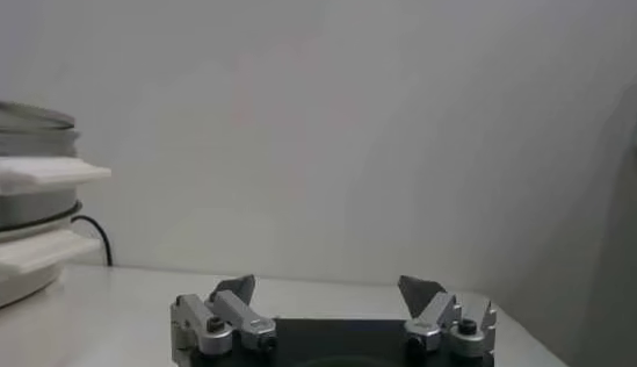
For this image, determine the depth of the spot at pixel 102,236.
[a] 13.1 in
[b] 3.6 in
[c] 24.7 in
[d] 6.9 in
[c] 24.7 in
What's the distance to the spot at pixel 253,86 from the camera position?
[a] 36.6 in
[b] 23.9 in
[b] 23.9 in
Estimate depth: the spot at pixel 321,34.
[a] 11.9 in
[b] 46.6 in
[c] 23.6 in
[c] 23.6 in
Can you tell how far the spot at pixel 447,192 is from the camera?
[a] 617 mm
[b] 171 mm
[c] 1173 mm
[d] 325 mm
[a] 617 mm
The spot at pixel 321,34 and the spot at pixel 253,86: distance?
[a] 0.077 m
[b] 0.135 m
[b] 0.135 m
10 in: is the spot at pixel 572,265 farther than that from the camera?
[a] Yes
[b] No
[a] Yes
